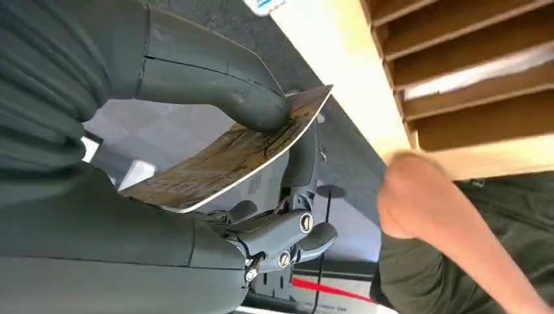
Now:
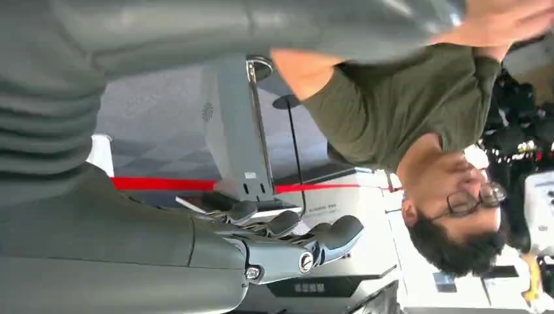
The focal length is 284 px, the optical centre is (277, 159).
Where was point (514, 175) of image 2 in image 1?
out of view
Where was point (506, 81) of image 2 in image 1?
out of view
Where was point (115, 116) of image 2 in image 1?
[170, 153]
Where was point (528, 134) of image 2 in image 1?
out of view
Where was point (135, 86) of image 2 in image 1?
[198, 134]
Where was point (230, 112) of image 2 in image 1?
[275, 193]
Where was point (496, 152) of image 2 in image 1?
out of view
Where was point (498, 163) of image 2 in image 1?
out of view
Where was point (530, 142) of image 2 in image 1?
out of view
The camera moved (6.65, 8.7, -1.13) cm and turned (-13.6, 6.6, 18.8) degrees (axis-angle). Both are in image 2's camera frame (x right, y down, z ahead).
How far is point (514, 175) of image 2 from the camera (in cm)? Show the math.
Same point in image 1: out of view, so can't triangulate
Estimated depth ≈ 149.6 cm
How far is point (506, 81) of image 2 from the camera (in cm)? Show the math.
Same point in image 1: out of view, so can't triangulate
Estimated depth ≈ 162.8 cm
